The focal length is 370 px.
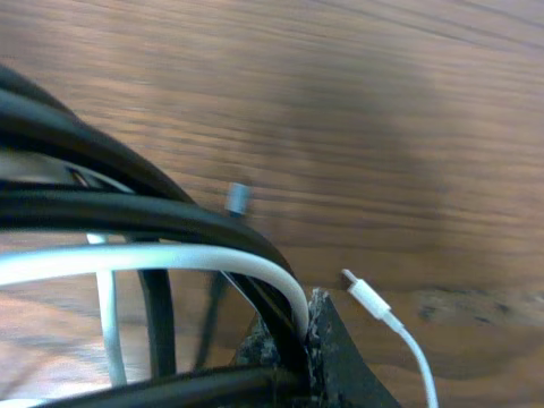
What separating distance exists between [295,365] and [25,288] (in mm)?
124

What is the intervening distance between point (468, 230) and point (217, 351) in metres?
0.129

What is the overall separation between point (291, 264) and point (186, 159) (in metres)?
0.065

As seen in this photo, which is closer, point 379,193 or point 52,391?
point 52,391

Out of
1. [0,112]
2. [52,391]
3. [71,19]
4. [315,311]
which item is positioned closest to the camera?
[0,112]

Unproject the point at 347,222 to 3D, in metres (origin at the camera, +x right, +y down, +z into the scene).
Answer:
(0.034, 0.009, 0.167)

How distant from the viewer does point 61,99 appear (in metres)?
0.161

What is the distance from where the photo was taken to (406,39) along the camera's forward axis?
0.654ft

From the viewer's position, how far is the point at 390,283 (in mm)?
163

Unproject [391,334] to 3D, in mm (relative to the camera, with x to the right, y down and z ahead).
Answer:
(52, 57, 157)

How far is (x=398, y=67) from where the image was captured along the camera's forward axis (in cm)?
19.3

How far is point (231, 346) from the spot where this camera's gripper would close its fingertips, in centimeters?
5.9

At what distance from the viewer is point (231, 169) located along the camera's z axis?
16.5 centimetres

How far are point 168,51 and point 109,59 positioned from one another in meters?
0.026

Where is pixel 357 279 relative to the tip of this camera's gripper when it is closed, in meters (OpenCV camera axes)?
(0.034, -0.001, 0.066)

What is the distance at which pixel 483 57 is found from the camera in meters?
0.205

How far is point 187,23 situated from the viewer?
0.591 feet

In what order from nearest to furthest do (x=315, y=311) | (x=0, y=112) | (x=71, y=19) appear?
(x=0, y=112), (x=315, y=311), (x=71, y=19)

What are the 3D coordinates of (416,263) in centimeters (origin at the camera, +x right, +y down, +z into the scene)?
(6.7, 2.7, 16.7)

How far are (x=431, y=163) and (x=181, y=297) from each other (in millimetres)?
134

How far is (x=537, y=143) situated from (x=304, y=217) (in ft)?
0.464

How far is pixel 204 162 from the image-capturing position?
164 millimetres

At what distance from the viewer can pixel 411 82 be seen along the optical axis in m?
0.192

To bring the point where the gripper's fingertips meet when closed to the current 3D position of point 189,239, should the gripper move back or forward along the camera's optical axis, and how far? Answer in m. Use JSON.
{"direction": "back", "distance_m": 0.030}

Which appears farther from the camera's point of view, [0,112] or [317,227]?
[317,227]

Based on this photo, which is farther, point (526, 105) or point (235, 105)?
point (526, 105)

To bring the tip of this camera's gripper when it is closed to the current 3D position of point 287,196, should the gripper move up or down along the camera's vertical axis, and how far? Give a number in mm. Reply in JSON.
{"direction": "up", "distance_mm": 38}
